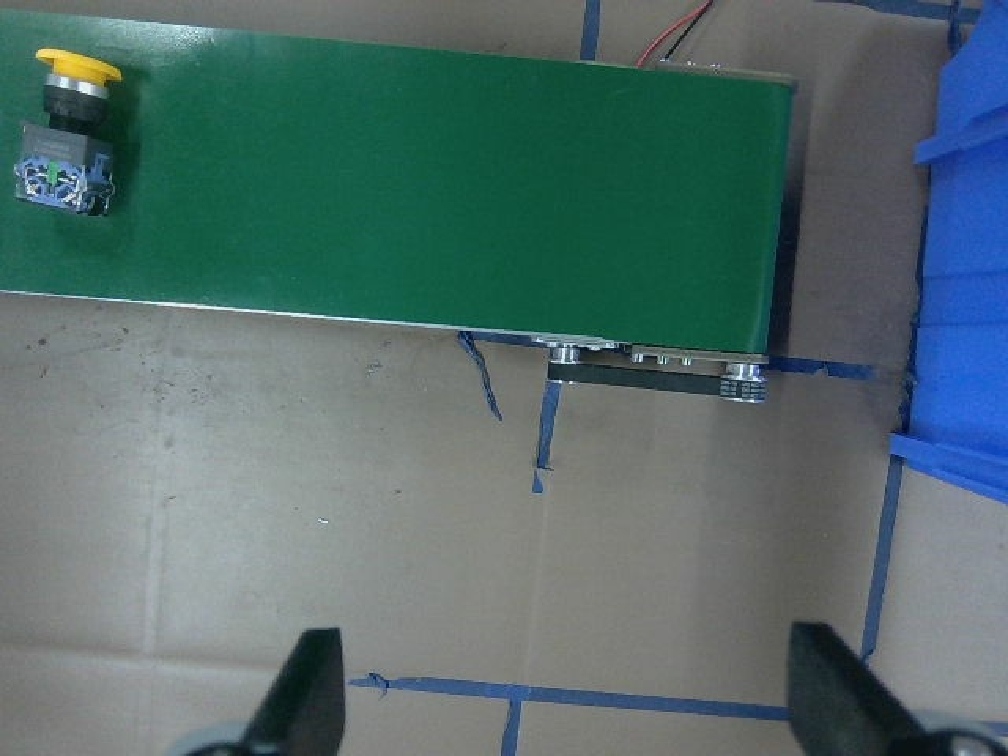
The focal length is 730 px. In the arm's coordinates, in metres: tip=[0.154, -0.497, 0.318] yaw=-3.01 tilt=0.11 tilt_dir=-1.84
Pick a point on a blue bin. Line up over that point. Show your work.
Blue bin: at (956, 440)
Spot straight below the gripper: (507, 461)
Offset right in the image ≈ 0.265 m
Offset up in the image ≈ 0.011 m
Image right, in the arm's axes = (cos(yaw), sin(yaw)) = (cos(-3.01), sin(-3.01)) = (-0.991, -0.131)
Image up, in the arm's axes = (-sin(yaw), cos(yaw)) = (0.131, -0.991)
Move = offset right * image right + offset up * image up = 0.265 * (-0.991, -0.131) + 0.011 * (0.131, -0.991) = (-0.261, -0.046) m
Goal = tip + move = (0.154, -0.497) + (-0.261, -0.046) = (-0.107, -0.543) m
Distance to move = sqrt((-0.261)^2 + (-0.046)^2) = 0.265 m
Lined up before moving (within 0.02 m)? 0.265 >= 0.02, so no
